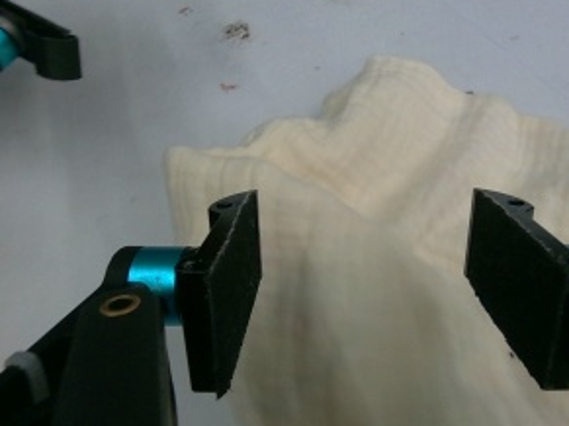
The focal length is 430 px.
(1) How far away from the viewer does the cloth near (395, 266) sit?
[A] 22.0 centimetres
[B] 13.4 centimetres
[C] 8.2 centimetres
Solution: B
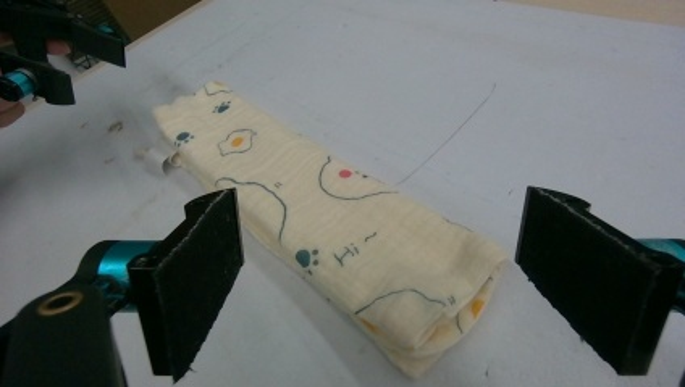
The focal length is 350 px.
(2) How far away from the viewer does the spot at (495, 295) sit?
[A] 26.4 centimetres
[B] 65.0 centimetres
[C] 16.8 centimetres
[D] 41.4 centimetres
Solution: C
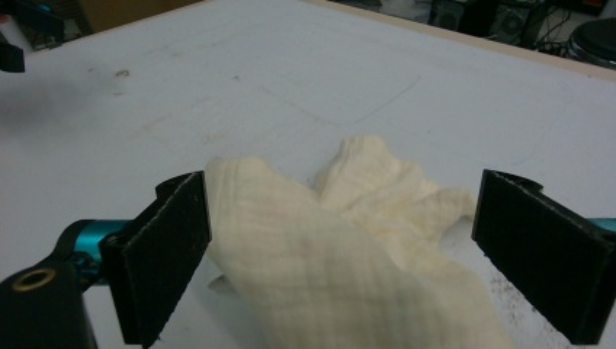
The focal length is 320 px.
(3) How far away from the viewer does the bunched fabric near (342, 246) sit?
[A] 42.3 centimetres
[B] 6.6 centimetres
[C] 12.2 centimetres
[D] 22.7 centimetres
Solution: C
